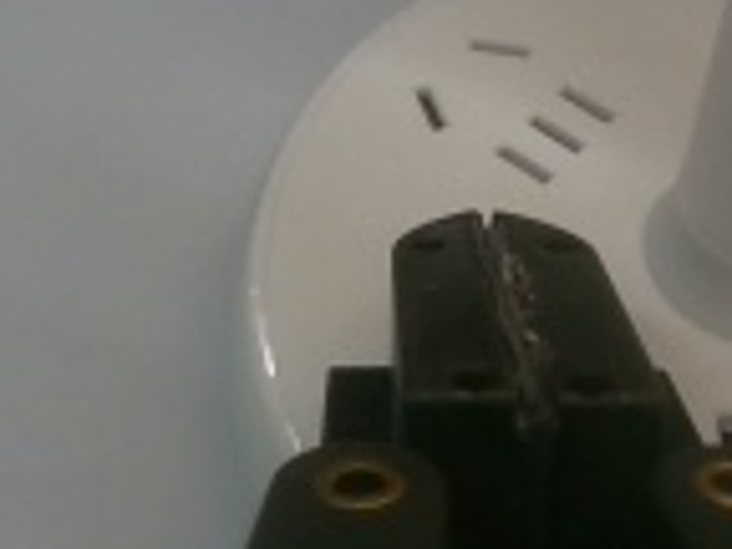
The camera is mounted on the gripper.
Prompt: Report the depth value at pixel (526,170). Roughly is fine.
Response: Approximately 5 inches.

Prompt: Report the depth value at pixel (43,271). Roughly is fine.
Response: Approximately 6 inches.

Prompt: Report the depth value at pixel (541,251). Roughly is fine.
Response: Approximately 4 inches.

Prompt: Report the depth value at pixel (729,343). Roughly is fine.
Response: Approximately 5 inches.

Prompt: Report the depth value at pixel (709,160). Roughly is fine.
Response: Approximately 4 inches.

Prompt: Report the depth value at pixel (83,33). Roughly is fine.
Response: Approximately 7 inches.

